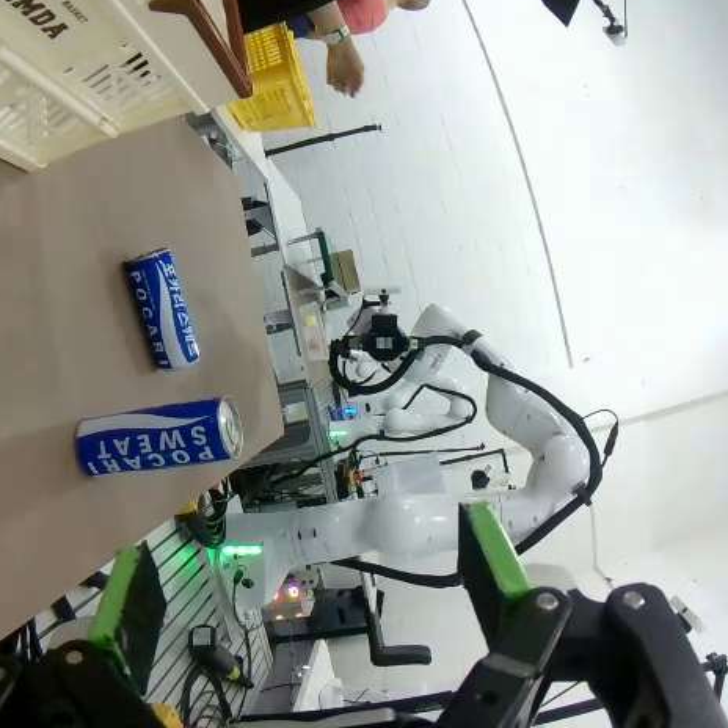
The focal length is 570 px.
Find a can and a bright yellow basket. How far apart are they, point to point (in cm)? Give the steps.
Can: at (185, 433), depth ≈ 43.0 cm
Bright yellow basket: at (280, 104), depth ≈ 130.7 cm
Gap in the image plane ≈ 69.0 cm
Depth gap = 130.7 - 43.0 = 87.7 cm
Distance = sqrt(gap in the image plane^2 + depth gap^2) = sqrt(69.0^2 + 87.7^2) = 111.6 cm
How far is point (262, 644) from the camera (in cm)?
119.9
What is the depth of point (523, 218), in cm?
400.2
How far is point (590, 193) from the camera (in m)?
3.817
